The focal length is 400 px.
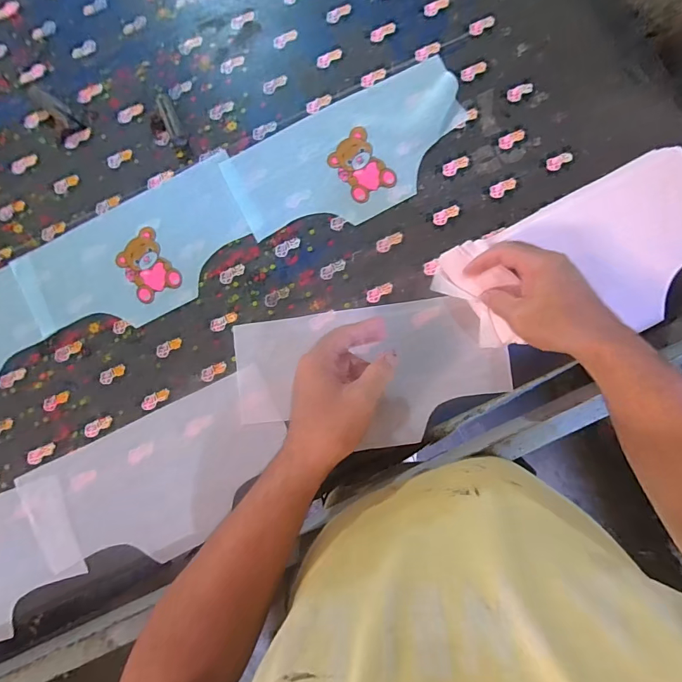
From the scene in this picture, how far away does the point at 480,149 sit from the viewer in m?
0.500

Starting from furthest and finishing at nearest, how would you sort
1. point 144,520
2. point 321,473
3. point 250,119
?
point 250,119 > point 144,520 > point 321,473

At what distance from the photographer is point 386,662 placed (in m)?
0.231

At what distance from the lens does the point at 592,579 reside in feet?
0.802

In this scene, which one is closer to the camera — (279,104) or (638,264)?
(638,264)

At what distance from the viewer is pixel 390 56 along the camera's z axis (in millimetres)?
514

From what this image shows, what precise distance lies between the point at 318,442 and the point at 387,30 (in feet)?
1.731

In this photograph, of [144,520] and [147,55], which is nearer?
[144,520]

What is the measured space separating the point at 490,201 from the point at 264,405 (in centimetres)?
37.0

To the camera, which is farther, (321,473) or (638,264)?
(638,264)

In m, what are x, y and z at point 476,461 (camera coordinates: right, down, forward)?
(0.140, 0.124, 0.414)

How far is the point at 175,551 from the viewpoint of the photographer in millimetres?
471

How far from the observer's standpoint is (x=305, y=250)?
49.2 centimetres

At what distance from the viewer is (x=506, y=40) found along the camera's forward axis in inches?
20.16

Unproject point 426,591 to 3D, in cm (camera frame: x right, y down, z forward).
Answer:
(5.7, 16.7, 26.8)

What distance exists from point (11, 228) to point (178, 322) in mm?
262

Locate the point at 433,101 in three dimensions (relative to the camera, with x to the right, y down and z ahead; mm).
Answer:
(115, -300, 501)

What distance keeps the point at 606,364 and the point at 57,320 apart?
0.607 meters

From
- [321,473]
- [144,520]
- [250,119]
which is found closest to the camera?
[321,473]

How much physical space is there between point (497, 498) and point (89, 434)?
0.457m

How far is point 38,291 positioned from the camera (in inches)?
19.52

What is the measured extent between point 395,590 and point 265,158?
1.590 ft

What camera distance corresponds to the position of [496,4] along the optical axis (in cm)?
51.8
